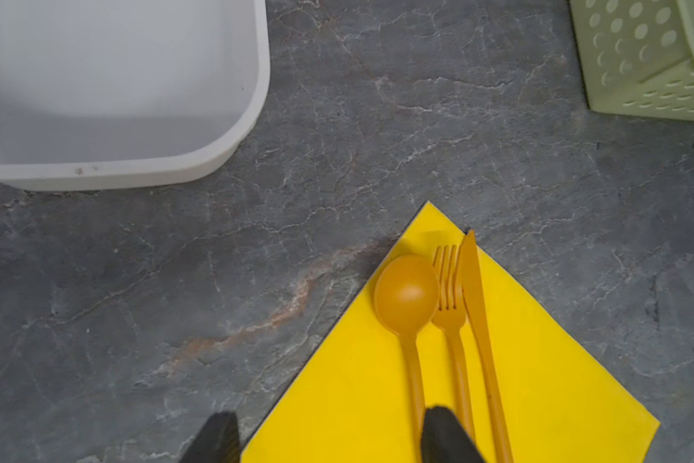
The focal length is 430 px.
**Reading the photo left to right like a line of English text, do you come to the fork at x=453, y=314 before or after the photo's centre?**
after

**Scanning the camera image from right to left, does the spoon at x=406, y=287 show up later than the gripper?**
no

